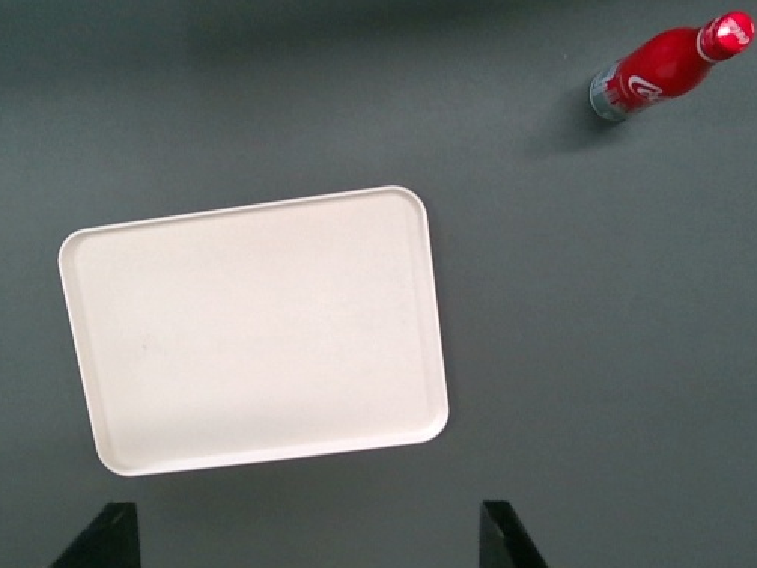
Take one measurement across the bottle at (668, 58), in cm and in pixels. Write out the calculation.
Actual size ≈ 5.1 cm
Endpoints: (654, 36), (689, 90)
Size in pixels = sqrt((689 - 654)^2 + (90 - 36)^2) = 64 px
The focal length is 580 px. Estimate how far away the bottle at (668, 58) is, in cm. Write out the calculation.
Distance from the camera = focal length * actual size / size in pixels = 580 * 5.1 / 64 = 46.2 cm
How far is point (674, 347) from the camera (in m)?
0.597
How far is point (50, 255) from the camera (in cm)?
59.8
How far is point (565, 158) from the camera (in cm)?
57.3
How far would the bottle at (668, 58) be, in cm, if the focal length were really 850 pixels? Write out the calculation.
Distance from the camera = focal length * actual size / size in pixels = 850 * 5.1 / 64 = 67.7 cm
